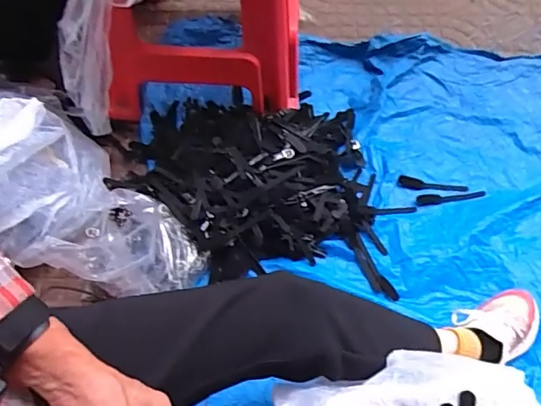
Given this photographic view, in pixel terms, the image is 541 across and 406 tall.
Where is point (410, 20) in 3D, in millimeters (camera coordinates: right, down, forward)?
(351, -458, 1287)

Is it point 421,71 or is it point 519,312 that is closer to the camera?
point 519,312

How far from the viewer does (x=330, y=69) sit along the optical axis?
119.9cm

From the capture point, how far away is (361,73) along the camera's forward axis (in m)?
1.180

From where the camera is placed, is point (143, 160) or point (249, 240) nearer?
point (249, 240)

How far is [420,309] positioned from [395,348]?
0.863 feet

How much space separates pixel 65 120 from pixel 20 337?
71.9cm

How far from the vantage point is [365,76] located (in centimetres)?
117.0

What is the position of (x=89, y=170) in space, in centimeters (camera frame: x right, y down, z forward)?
(-33.4, -6.0, 94.6)

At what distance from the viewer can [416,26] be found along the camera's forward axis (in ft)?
4.251

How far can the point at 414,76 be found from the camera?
1164 mm

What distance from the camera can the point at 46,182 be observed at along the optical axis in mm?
862

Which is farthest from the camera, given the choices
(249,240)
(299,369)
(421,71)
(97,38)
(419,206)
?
(421,71)

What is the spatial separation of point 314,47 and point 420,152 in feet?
1.177

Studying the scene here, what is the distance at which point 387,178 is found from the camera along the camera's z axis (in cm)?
103.9

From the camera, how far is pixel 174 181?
3.087 ft

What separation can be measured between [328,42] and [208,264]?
0.633 meters

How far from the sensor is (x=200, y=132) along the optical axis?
1016 millimetres

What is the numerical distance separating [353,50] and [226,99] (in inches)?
12.87

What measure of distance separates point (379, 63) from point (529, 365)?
693mm

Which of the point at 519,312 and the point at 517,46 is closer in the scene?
the point at 519,312

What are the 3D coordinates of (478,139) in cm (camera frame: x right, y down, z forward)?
(44.9, -13.7, 110.8)

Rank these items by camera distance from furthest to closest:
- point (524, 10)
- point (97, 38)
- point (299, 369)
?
point (524, 10)
point (97, 38)
point (299, 369)
